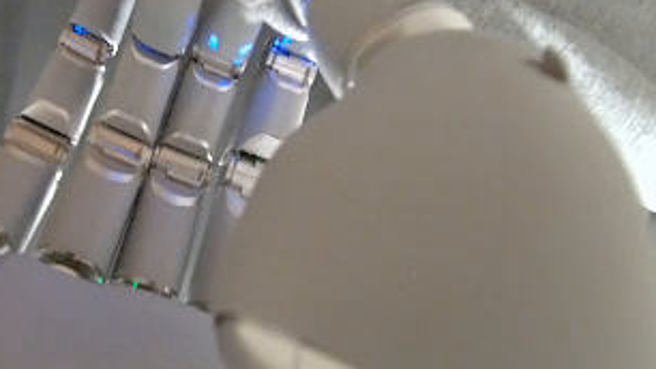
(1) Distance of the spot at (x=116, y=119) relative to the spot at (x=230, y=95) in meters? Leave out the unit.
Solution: 0.03
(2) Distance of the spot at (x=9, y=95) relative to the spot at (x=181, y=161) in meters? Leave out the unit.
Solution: 0.39
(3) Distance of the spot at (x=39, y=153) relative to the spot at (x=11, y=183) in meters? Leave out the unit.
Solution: 0.01
